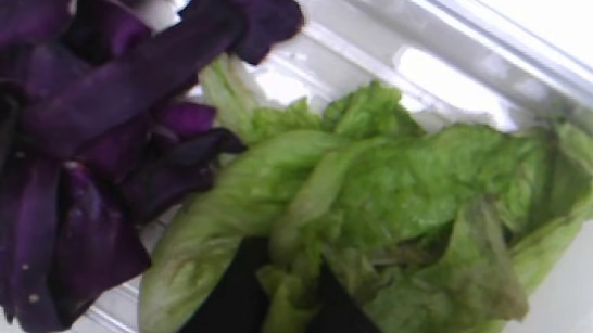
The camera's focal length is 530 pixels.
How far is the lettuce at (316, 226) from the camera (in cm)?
12.2
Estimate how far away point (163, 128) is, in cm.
12.6
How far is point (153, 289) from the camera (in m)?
0.14
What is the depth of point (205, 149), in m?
0.12
